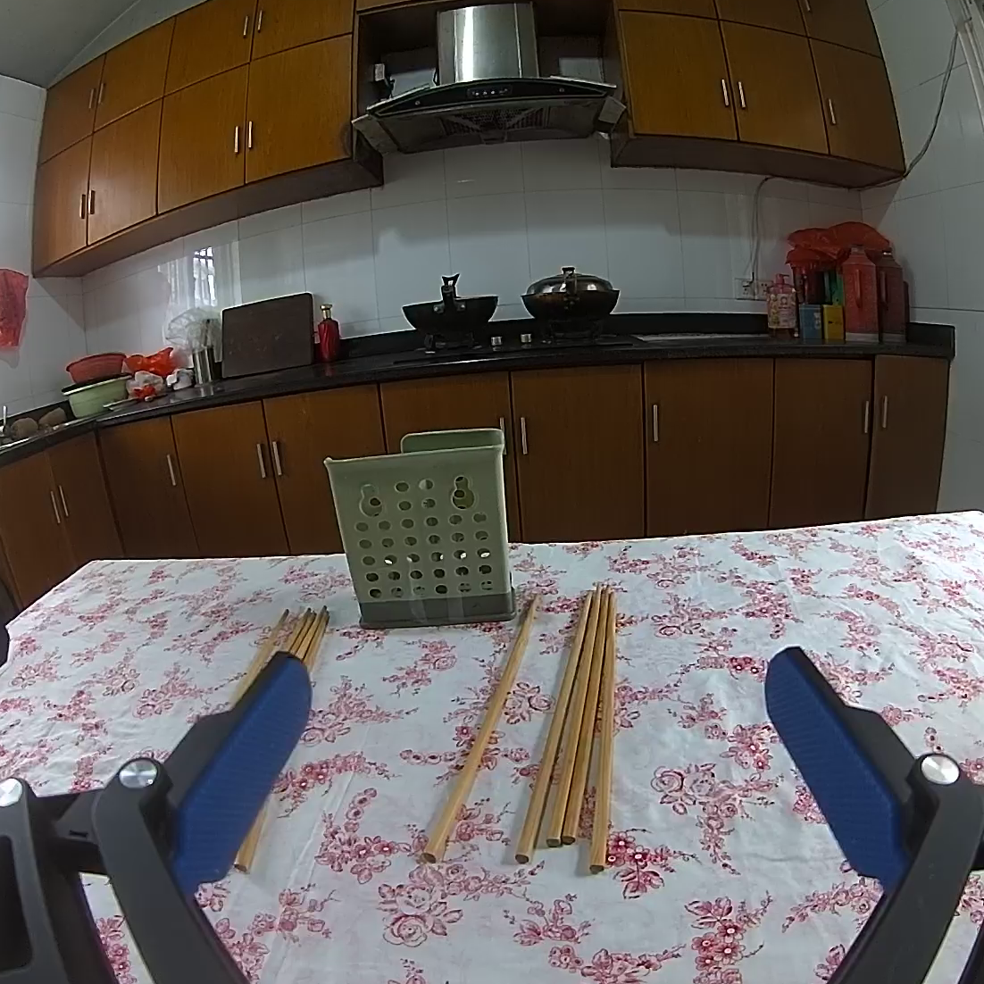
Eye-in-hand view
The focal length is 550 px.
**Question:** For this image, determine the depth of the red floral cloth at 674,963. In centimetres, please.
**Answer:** 15.5

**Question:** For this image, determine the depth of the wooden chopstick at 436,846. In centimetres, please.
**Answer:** 21.8

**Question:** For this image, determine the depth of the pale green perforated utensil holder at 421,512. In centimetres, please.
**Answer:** 39.4

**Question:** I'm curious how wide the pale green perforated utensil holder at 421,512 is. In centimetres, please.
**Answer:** 12.6

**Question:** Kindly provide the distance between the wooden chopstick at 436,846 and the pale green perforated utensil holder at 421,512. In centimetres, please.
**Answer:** 23.7

